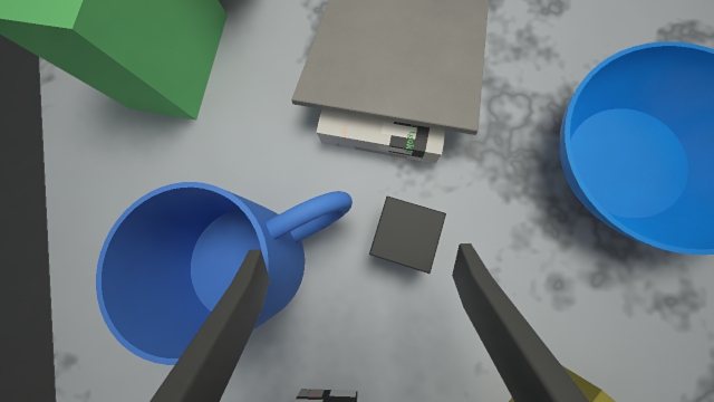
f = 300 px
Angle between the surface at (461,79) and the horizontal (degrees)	13
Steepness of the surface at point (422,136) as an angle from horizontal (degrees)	0
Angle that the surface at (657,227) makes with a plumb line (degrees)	35
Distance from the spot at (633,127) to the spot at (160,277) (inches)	12
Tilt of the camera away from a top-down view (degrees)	10
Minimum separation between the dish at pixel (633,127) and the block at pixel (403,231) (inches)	3
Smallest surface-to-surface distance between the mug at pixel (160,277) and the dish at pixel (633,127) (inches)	5
